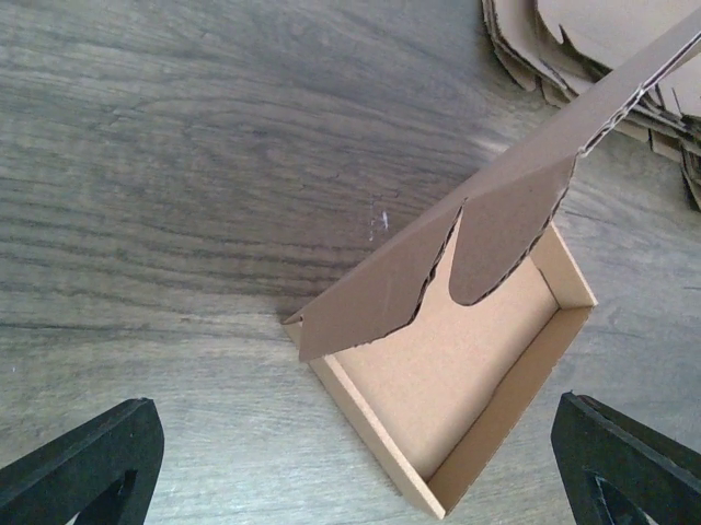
distance camera point 402,71
[A] 164 mm
[B] 312 mm
Answer: B
Is distance camera to point 42,462 smaller than 40 mm?
[A] No
[B] Yes
Answer: A
For this image, determine the depth of point 381,444.
[A] 390 mm
[B] 218 mm
Answer: B
How much distance lies between point 391,493 and point 381,444, point to point?
[A] 55 mm
[B] 84 mm
Answer: A
depth from camera for point 391,493
[A] 145 mm
[B] 251 mm
Answer: B
